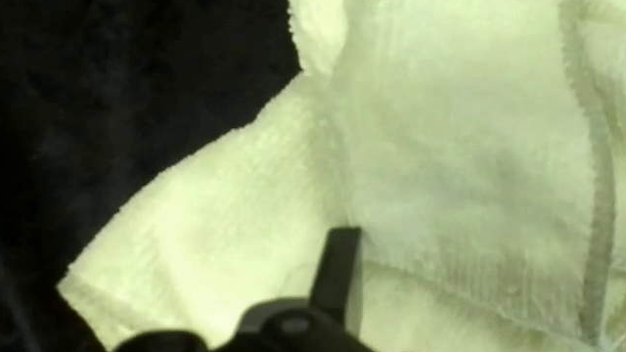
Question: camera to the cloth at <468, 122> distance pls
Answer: Depth: 15.4cm.

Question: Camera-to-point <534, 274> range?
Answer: I'd say 15.6cm.

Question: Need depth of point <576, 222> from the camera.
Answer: Approximately 15.0cm.

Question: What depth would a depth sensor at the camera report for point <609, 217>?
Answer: Maybe 14.8cm.

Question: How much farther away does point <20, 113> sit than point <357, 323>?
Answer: Looks like 6.0cm.

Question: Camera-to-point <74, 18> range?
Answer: I'd estimate 20.1cm.

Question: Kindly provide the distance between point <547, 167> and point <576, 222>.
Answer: The distance is about 1.4cm.

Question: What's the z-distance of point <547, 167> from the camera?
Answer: 15.0cm.

